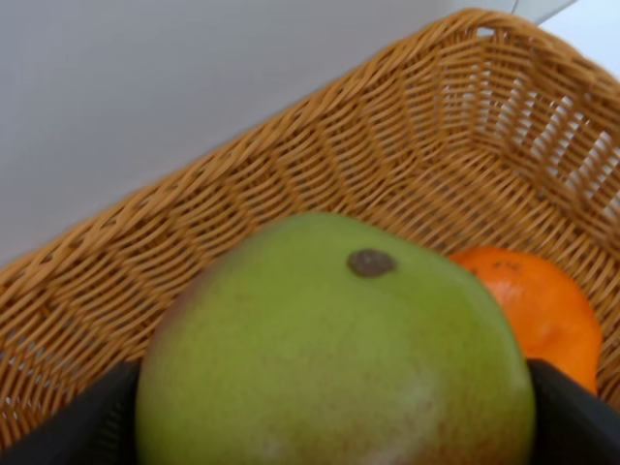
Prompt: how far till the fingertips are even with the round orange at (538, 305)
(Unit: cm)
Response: 7.1 centimeters.

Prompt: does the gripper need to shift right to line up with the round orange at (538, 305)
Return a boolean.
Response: True

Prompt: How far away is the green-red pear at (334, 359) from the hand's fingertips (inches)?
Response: 1.6 inches.

